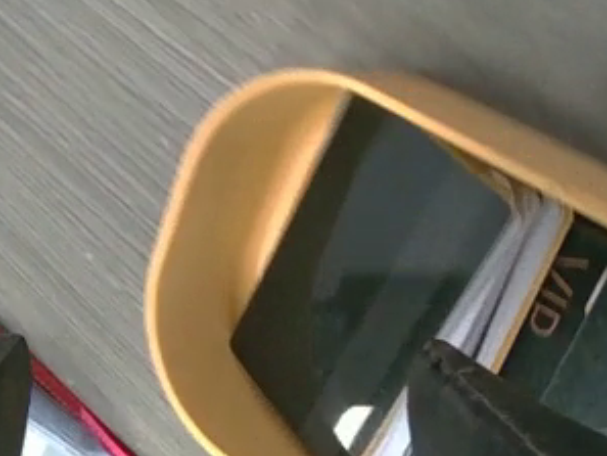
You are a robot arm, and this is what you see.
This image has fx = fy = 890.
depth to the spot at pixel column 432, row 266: 19.4 cm
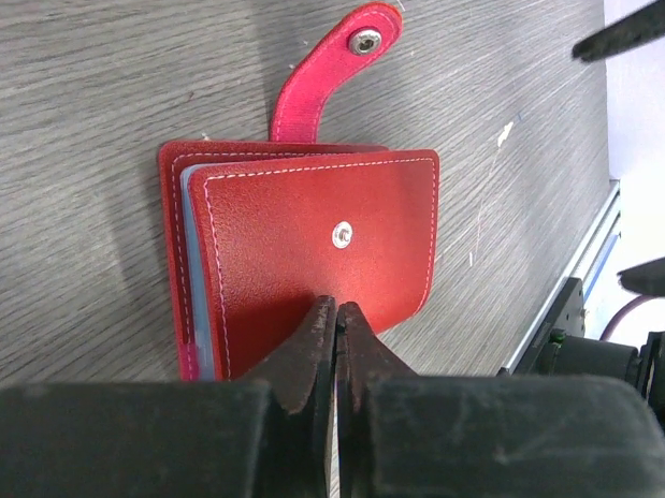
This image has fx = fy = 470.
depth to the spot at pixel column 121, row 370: 12.4 cm
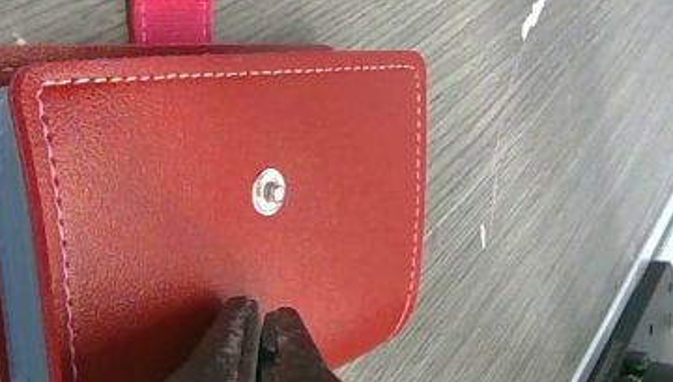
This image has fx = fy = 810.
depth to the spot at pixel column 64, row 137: 11.3 cm
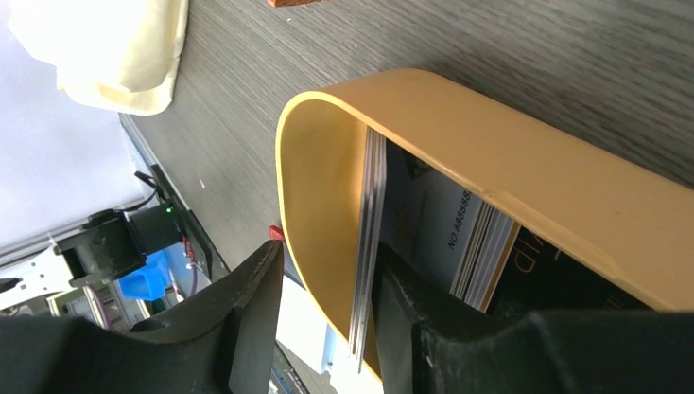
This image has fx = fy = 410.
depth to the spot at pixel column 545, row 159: 8.8 cm
